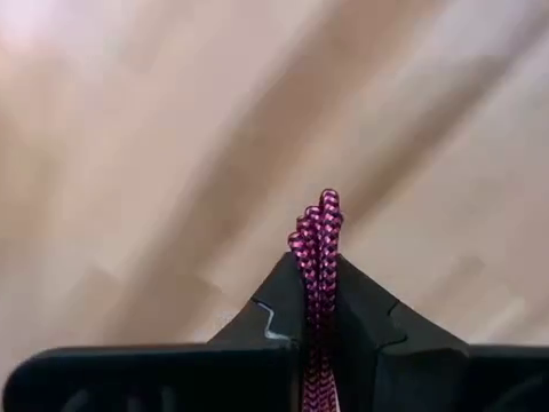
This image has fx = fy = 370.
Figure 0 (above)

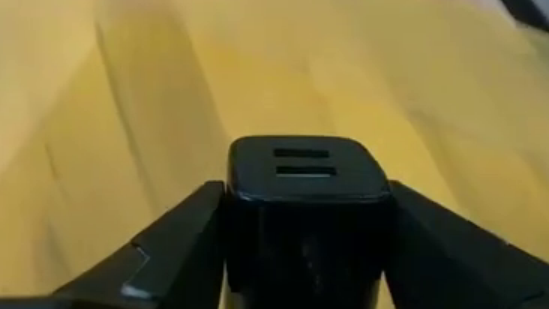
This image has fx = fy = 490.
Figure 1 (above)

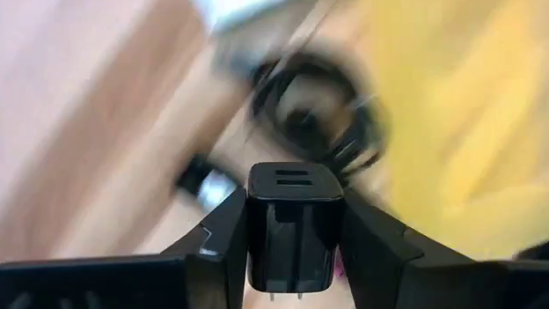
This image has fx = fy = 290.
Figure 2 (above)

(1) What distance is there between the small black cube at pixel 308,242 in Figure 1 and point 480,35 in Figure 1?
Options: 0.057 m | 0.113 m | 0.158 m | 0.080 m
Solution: 0.158 m
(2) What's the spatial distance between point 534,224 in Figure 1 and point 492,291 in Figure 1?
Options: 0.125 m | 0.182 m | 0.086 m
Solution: 0.182 m
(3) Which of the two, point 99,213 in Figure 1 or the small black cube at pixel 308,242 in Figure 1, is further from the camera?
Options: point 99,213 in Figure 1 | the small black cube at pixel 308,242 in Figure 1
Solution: point 99,213 in Figure 1
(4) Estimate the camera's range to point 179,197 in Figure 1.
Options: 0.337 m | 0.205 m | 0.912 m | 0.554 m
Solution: 0.205 m
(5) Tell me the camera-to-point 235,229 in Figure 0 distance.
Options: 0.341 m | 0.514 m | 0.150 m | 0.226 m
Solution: 0.226 m
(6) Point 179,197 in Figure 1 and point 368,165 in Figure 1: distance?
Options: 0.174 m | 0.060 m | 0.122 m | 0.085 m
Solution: 0.122 m
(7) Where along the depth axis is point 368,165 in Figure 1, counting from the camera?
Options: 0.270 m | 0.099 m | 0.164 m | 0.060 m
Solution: 0.099 m
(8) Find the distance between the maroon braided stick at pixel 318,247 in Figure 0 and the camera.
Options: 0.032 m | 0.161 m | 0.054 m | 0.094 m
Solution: 0.094 m
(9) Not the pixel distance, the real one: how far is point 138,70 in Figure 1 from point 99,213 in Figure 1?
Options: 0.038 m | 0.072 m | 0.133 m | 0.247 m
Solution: 0.072 m
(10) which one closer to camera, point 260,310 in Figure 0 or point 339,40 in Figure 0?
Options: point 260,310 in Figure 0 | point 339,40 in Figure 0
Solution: point 260,310 in Figure 0
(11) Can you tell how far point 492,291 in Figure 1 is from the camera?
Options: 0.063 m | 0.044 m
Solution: 0.063 m
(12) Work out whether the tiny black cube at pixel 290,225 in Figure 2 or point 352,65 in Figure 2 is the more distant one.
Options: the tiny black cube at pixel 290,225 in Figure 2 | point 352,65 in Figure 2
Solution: point 352,65 in Figure 2
